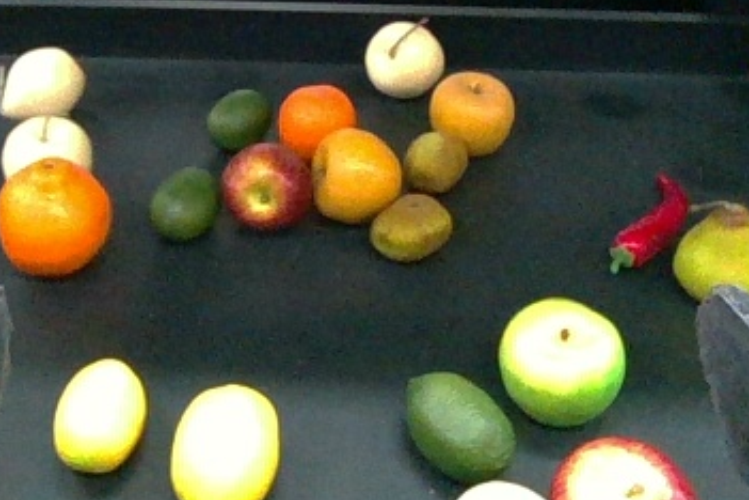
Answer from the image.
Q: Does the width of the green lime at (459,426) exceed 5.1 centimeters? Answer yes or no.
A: yes
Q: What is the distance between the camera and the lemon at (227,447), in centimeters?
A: 51.8
